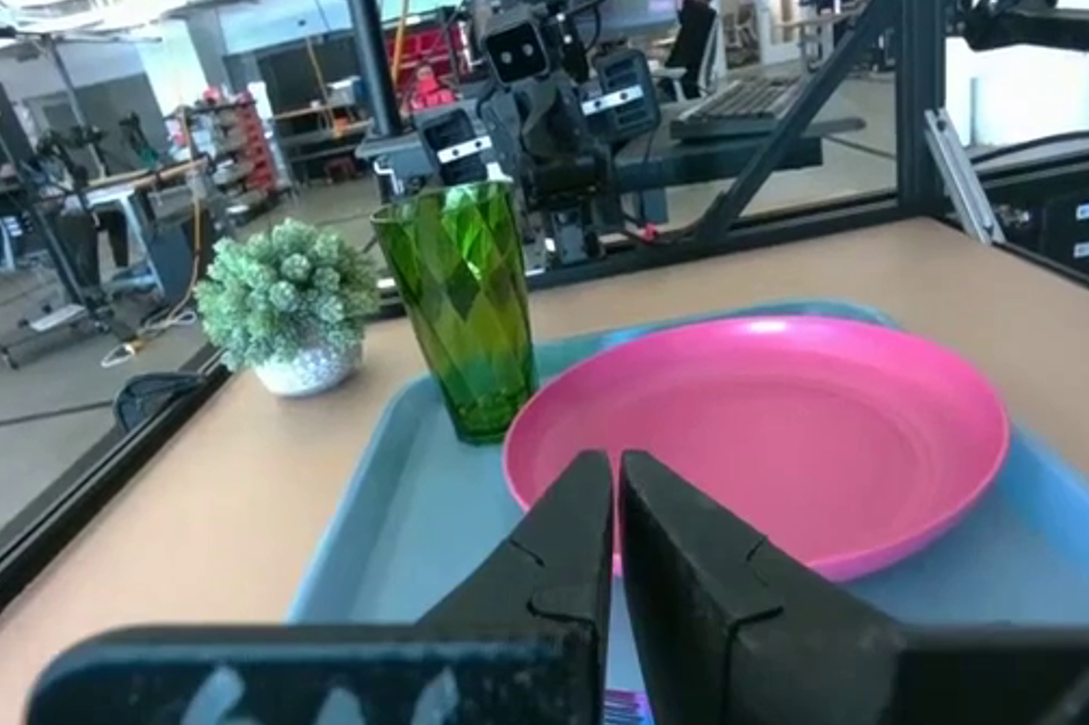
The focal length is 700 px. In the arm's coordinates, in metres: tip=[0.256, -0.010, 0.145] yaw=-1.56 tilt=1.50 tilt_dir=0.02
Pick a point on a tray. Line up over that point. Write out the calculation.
Tray: pixel (1051, 559)
Spot straight below the gripper: below the image
Error right in the image ≈ 0.162 m
Error up in the image ≈ 0.130 m
Image right, in the arm's axes = (cos(yaw), sin(yaw)) = (cos(-1.56), sin(-1.56)) = (0.011, -1.000)
Image up, in the arm's axes = (-sin(yaw), cos(yaw)) = (1.000, 0.011)
Move = error right · image right + error up · image up = 0.162 · (0.011, -1.000) + 0.130 · (1.000, 0.011) = (0.132, -0.161) m
Target = tip + move = (0.256, -0.010) + (0.132, -0.161) = (0.388, -0.171) m
Distance to move = √(0.132² + (-0.161)²) = 0.208 m
Already lined up (within 0.02 m)? 0.208 ≥ 0.02, so no
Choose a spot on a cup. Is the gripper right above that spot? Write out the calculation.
Cup: pixel (449, 230)
Spot straight below the gripper: below the image
Error right in the image ≈ -0.077 m
Error up in the image ≈ 0.320 m
Image right, in the arm's axes = (cos(yaw), sin(yaw)) = (cos(-1.56), sin(-1.56)) = (0.011, -1.000)
Image up, in the arm's axes = (-sin(yaw), cos(yaw)) = (1.000, 0.011)
Move = error right · image right + error up · image up = -0.077 · (0.011, -1.000) + 0.320 · (1.000, 0.011) = (0.319, 0.081) m
Target = tip + move = (0.256, -0.010) + (0.319, 0.081) = (0.575, 0.071) m
Distance to move = √(0.319² + 0.081²) = 0.329 m
Lined up (within 0.02 m)? 0.329 ≥ 0.02, so no
